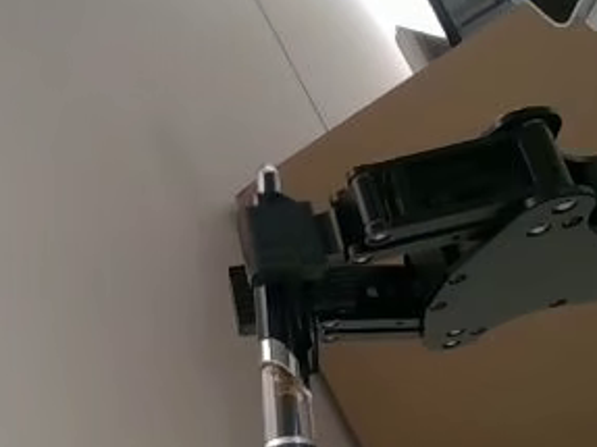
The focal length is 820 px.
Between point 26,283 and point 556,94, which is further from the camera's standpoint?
point 556,94

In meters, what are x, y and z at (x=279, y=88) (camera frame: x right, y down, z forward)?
(-0.031, -0.213, 1.307)

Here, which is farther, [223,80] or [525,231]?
[223,80]

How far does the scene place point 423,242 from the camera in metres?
0.20

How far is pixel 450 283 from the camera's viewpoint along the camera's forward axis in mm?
219

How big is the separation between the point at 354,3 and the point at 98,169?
106.9 centimetres

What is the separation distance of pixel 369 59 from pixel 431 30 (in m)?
0.57

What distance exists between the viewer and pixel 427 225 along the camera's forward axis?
7.67 inches

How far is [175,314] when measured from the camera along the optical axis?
2.809 ft

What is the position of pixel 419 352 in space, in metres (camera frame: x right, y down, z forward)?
(0.137, 0.148, 0.938)

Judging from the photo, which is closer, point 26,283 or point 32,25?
point 26,283

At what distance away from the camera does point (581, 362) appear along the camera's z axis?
2.801 feet

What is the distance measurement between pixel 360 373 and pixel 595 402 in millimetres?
265

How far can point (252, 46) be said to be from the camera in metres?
1.31

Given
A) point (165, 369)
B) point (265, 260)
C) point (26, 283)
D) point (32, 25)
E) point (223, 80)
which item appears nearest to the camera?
point (265, 260)

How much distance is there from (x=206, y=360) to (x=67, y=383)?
19.5 cm

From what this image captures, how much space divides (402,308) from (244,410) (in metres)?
0.68

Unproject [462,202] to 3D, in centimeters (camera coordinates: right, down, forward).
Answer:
(3.8, -0.5, 19.4)

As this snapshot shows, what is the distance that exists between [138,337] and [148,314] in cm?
3.3

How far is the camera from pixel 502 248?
20.8cm

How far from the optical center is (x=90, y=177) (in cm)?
85.1

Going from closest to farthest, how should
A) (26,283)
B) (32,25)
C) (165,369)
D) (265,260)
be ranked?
(265,260) → (26,283) → (165,369) → (32,25)

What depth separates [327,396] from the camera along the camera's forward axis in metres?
1.00
